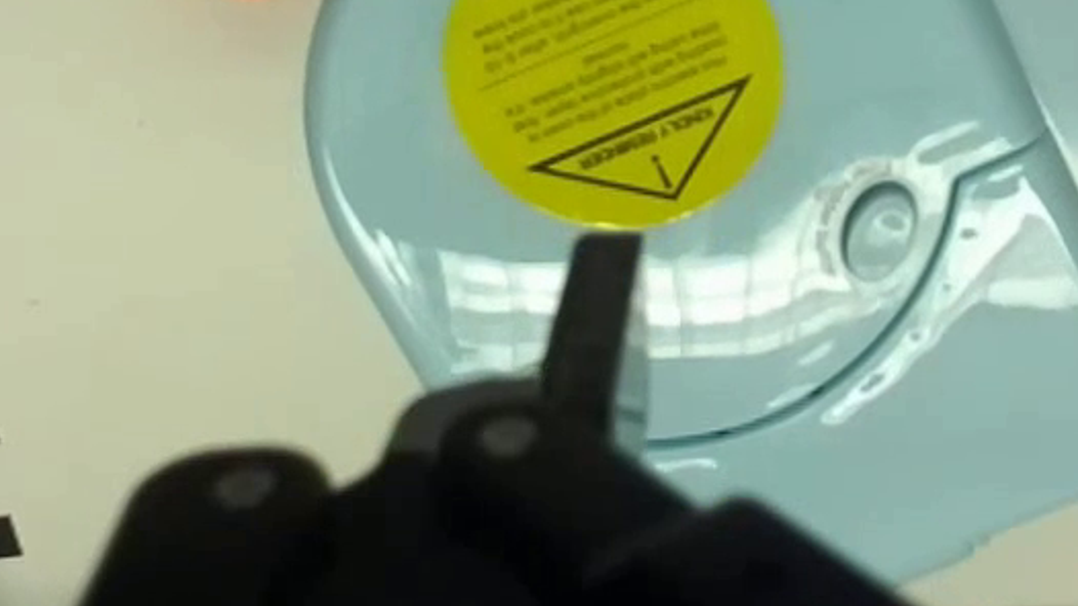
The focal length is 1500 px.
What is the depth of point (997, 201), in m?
0.290
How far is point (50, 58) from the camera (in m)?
0.505
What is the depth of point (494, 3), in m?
0.282
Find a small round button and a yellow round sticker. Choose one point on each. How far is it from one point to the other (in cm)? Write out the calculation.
Small round button: pixel (882, 230), depth ≈ 29.2 cm
Yellow round sticker: pixel (609, 56), depth ≈ 28.3 cm
Gap in the image plane ≈ 6.2 cm
Depth gap = 29.2 − 28.3 = 0.9 cm
Straight-line distance = √(gap in the image plane² + depth gap²) = √(6.2² + 0.9²) = 6.3 cm
